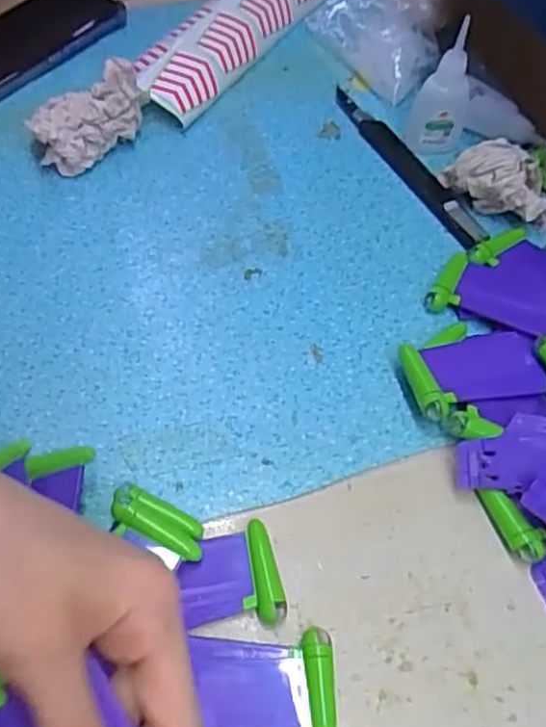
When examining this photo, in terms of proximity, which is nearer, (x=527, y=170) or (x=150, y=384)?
(x=150, y=384)

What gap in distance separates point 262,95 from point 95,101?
0.127 meters

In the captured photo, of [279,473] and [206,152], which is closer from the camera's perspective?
[279,473]

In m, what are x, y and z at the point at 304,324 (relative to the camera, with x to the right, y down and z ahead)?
(0.016, -0.023, 0.374)

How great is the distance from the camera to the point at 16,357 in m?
0.350

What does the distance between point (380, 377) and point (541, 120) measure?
0.215 m

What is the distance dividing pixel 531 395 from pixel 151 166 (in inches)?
10.66

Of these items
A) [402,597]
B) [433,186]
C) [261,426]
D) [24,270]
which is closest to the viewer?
[402,597]

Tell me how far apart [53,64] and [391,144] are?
0.255 meters

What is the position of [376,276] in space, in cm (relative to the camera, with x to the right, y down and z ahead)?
(5.9, -5.2, 39.7)

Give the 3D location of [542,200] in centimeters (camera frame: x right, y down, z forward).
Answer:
(15.5, -9.6, 40.4)

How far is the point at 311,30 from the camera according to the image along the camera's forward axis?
1.681 ft

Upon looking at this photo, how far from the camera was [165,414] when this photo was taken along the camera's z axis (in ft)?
1.115

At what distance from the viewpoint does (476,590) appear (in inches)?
12.07

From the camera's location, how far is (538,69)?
432 millimetres

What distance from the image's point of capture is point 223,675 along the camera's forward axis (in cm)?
27.4

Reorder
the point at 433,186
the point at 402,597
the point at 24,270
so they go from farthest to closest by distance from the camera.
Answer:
1. the point at 433,186
2. the point at 24,270
3. the point at 402,597

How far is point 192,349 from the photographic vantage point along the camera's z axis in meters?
0.362

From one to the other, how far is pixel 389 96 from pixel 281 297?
188 millimetres

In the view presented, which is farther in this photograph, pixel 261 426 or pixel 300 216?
pixel 300 216

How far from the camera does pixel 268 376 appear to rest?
1.166 feet

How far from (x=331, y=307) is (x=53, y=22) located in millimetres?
349

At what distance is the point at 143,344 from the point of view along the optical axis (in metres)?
0.361
